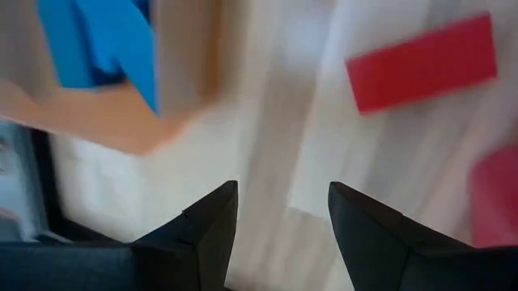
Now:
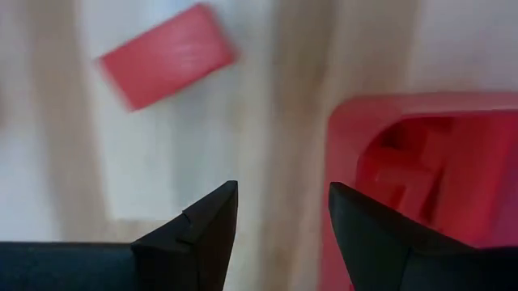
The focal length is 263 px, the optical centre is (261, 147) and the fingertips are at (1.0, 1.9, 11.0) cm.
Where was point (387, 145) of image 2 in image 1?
out of view
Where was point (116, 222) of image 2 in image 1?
[288, 210]
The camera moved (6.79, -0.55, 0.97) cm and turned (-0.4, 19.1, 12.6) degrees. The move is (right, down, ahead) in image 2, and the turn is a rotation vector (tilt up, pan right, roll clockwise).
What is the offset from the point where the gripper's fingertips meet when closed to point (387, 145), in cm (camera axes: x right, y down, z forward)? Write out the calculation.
In image 1: out of view, so can't triangulate
Depth ~ 15.9 cm
Right of the camera = (x - centre x) * depth / focal length = (387 - 261) * 15.9 / 263 = 7.6 cm
Down from the camera = (y - centre y) * depth / focal length = (145 - 147) * 15.9 / 263 = -0.1 cm
From the fingertips = (right, down, depth) - fingertips = (7.6, -0.1, 15.9) - (1.0, 1.9, 11.0) = (6.6, -2.0, 4.9) cm
If I closed now, would that point be between the fingertips? no
